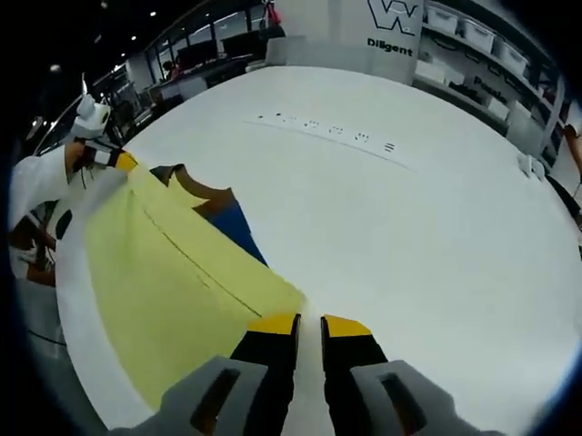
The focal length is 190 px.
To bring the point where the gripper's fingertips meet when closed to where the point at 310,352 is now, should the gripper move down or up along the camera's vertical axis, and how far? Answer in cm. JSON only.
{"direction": "down", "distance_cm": 3.1}

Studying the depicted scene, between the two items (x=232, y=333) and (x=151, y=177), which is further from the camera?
(x=151, y=177)

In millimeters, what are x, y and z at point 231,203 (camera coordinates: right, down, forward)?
(-72, -25, 186)

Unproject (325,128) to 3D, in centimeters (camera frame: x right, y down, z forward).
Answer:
(3.6, -15.3, 26.6)

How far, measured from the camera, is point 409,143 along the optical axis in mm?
244

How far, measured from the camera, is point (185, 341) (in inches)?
4.40

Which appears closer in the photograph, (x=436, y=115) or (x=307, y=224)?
(x=307, y=224)

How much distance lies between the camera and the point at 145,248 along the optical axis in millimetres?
161

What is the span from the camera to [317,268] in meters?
0.147

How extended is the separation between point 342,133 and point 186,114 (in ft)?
1.418

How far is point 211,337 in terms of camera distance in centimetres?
11.7

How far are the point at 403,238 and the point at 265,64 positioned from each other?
2344 millimetres

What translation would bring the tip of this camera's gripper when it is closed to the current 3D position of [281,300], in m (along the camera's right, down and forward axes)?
(-0.026, -0.002, 0.005)

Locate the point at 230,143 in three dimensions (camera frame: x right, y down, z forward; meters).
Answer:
(-0.108, -0.128, 0.257)

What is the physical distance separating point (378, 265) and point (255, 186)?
0.147 metres

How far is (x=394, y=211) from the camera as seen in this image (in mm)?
175

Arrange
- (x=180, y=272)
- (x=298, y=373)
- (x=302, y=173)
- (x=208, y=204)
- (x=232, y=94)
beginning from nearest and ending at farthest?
(x=298, y=373), (x=180, y=272), (x=208, y=204), (x=302, y=173), (x=232, y=94)

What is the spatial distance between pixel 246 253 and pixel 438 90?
7.601ft

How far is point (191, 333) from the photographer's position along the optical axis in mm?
117

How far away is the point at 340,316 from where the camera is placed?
12.6 cm

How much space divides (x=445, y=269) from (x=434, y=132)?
0.298 m

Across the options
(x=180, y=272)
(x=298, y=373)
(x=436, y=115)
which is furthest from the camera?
(x=436, y=115)

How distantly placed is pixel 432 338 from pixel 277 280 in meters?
0.135

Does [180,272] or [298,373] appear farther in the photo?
[180,272]

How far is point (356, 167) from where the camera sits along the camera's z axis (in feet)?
0.692

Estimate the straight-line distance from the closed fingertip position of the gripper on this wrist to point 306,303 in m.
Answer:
0.010

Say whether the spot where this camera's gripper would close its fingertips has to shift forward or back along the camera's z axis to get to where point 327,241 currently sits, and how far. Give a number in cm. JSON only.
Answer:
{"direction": "forward", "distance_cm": 3.3}
